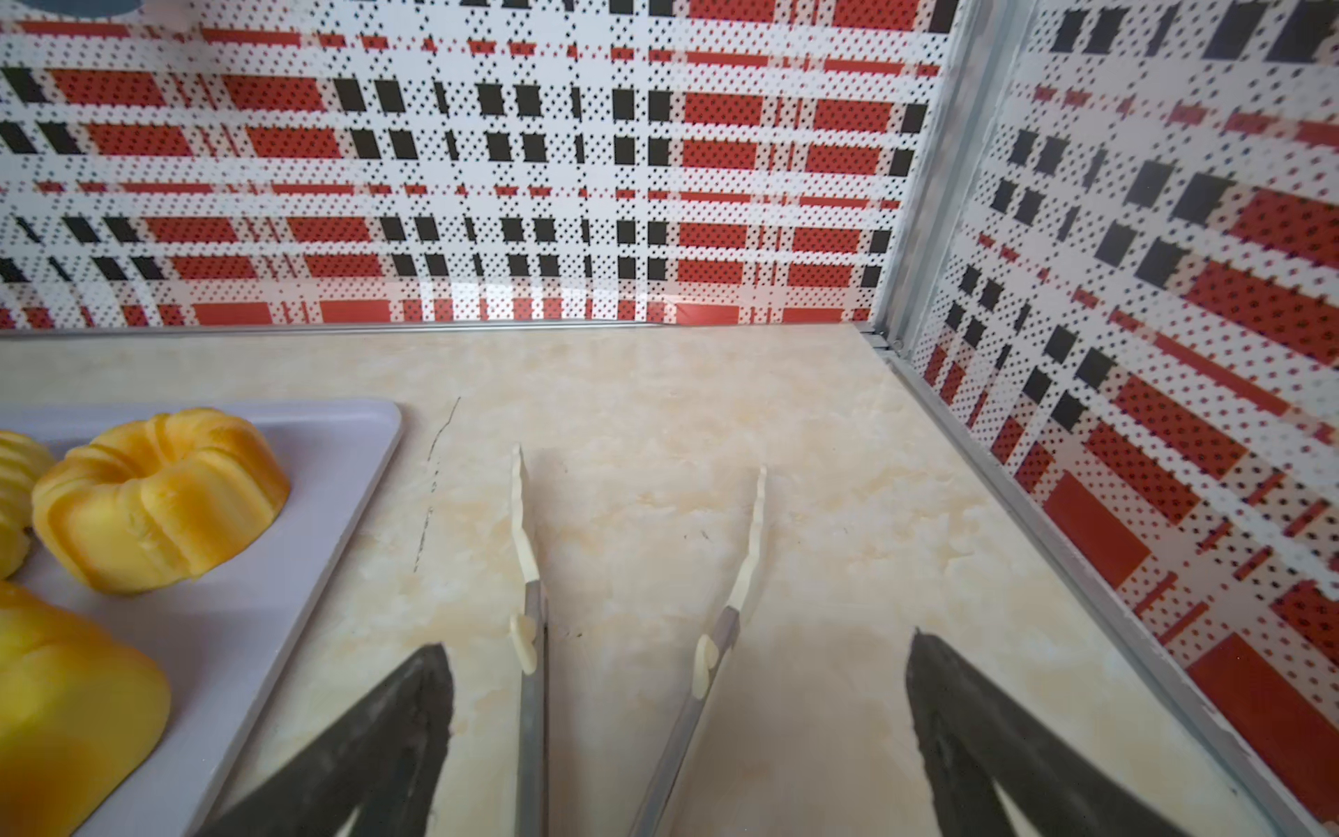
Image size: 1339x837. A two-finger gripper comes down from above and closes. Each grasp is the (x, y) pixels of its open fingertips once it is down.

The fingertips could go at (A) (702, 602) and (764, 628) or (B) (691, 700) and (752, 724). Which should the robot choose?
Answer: A

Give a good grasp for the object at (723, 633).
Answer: [[718, 574], [772, 594]]

